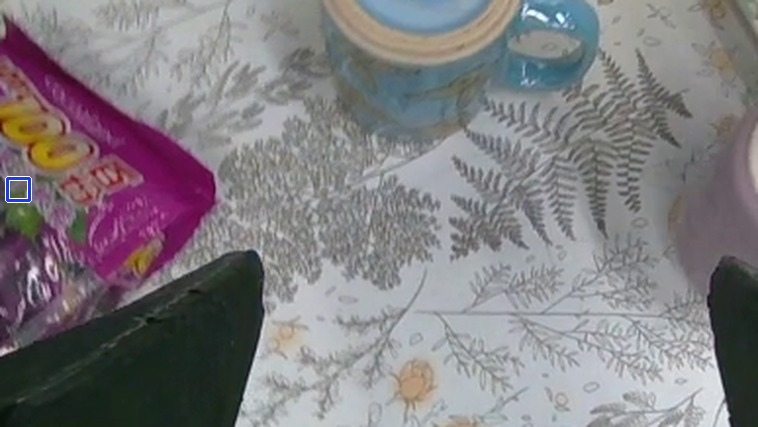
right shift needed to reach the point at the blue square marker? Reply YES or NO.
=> NO
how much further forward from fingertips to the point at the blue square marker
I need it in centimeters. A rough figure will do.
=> 11 centimetres
